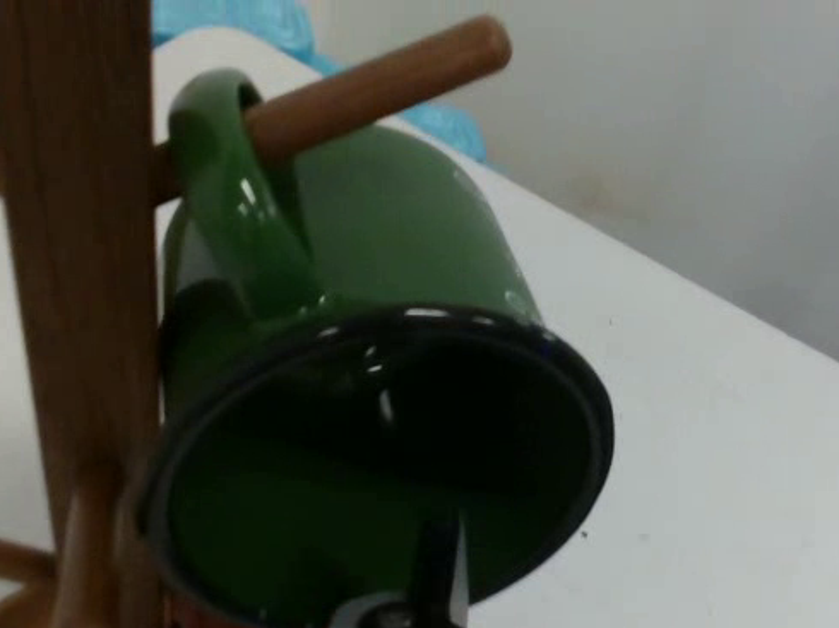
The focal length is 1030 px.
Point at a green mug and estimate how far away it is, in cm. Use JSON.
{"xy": [370, 384], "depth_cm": 24.6}
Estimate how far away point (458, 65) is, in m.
0.17
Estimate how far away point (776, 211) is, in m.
1.03
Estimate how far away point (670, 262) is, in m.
1.12
